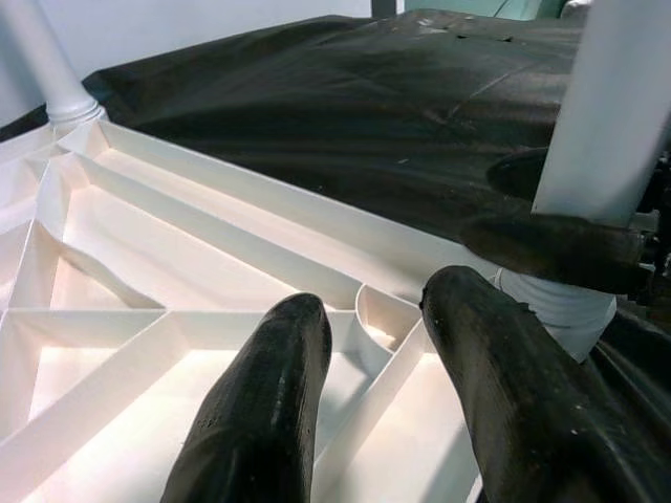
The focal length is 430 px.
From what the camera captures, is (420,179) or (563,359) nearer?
(563,359)

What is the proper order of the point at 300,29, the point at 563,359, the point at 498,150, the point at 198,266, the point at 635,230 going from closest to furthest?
the point at 563,359 → the point at 635,230 → the point at 198,266 → the point at 498,150 → the point at 300,29

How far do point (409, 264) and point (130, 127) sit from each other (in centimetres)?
33.3

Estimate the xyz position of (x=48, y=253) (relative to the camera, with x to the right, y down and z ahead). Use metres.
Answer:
(-0.166, 0.001, 0.239)

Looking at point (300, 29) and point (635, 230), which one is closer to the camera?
point (635, 230)

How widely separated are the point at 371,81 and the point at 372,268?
10.97 inches

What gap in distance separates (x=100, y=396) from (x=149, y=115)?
341mm

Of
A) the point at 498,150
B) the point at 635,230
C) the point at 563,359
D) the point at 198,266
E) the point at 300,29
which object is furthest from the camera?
the point at 300,29

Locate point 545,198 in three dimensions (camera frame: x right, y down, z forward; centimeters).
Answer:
(8.0, -2.0, 16.3)

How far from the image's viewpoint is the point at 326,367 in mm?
96

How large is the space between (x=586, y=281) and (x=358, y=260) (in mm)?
115

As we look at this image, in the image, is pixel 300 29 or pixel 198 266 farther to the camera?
pixel 300 29

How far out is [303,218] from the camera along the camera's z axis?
261 millimetres

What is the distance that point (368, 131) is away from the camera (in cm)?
36.5

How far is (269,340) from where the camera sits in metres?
0.07

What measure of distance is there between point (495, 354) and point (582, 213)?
0.11 m

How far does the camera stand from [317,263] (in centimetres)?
20.7

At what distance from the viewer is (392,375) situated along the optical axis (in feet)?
0.52

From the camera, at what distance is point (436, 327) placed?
0.09 metres

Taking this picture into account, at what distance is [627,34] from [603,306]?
3.76 inches

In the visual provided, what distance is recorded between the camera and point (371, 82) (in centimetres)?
43.6

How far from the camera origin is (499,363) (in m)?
0.07

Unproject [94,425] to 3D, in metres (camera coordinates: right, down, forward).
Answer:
(-0.096, 0.069, 0.164)
